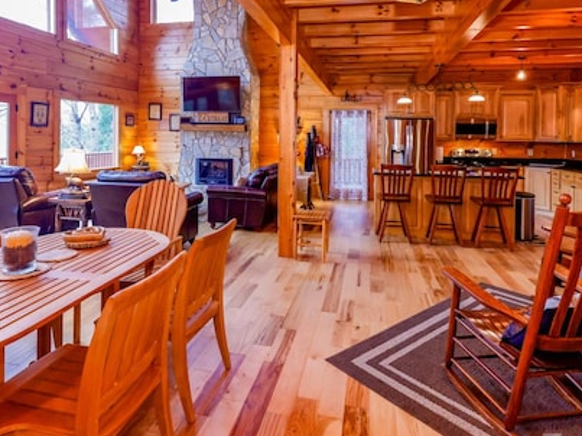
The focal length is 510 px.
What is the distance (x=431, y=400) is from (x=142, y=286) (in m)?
1.77

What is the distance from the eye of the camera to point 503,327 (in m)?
2.64

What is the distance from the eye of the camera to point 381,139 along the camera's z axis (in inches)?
436

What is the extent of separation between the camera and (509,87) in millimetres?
10323

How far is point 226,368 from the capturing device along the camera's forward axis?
2795 mm

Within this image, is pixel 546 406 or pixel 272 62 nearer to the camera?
pixel 546 406

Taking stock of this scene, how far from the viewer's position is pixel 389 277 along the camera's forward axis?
4962 millimetres

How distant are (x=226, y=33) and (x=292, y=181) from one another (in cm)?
618

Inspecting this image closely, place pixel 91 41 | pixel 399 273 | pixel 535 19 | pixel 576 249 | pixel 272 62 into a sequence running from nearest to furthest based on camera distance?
pixel 576 249
pixel 399 273
pixel 535 19
pixel 91 41
pixel 272 62

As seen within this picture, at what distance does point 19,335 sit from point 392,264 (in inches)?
178

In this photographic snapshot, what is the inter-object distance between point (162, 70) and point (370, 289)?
28.6ft

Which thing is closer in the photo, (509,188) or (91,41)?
(509,188)

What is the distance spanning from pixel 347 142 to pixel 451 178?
5.17 metres

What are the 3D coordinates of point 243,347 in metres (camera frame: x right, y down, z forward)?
(-0.30, 0.80, 3.14)

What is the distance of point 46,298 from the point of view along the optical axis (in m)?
1.63

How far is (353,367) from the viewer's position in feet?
9.63

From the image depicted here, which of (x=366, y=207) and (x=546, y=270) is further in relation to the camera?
(x=366, y=207)

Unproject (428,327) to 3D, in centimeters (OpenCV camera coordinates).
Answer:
(92, 74, 364)

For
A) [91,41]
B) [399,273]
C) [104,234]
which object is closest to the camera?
[104,234]

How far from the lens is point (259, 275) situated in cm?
492

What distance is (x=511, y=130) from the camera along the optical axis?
10.3 metres

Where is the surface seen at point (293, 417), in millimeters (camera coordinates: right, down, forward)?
(7, 915, 2369)

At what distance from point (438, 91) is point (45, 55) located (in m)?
7.44
